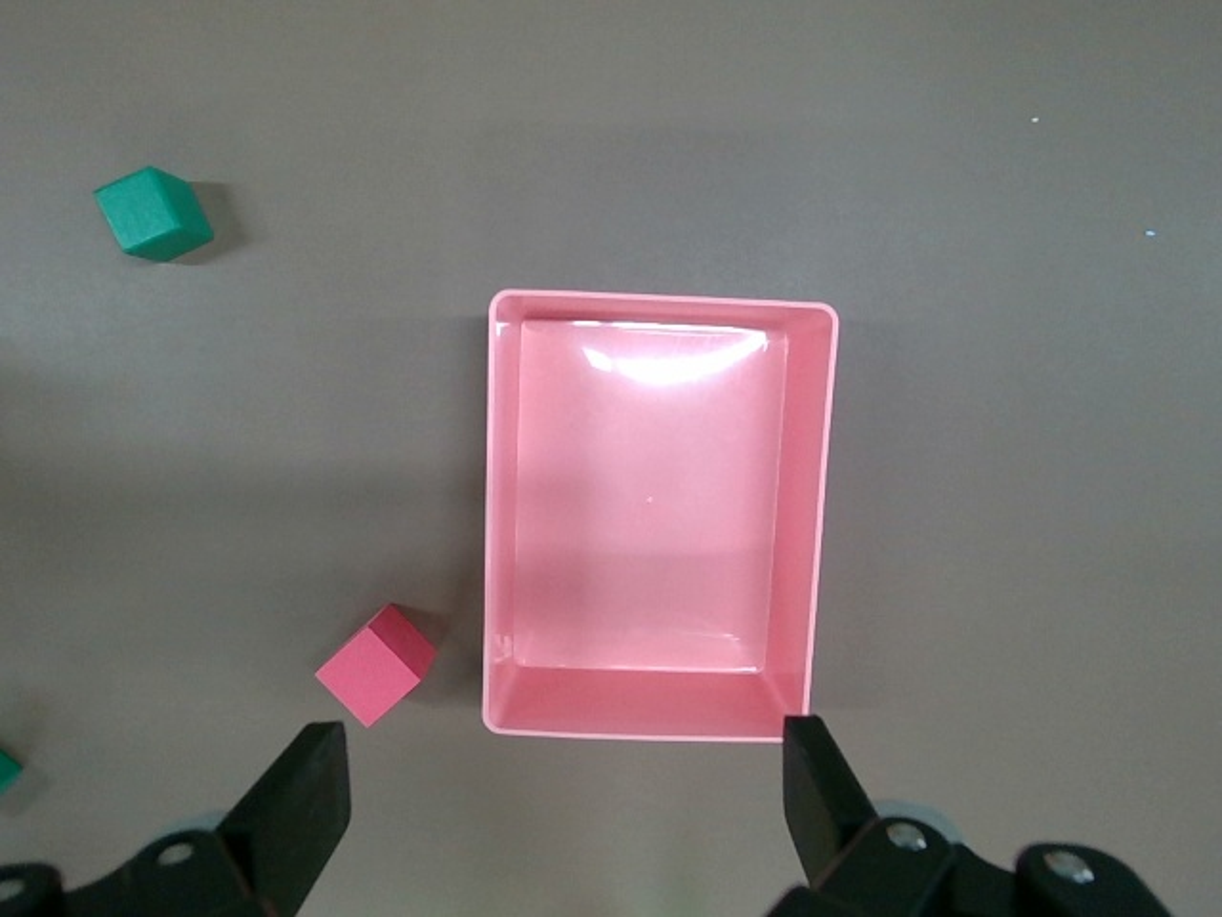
<question>Would you mind estimating how wide the green cube seen at x=149, y=209 is in inches?</question>
<answer>2.6 inches</answer>
<question>Find the depth of the green cube seen at x=149, y=209. In inches, please.</question>
<answer>21.1 inches</answer>
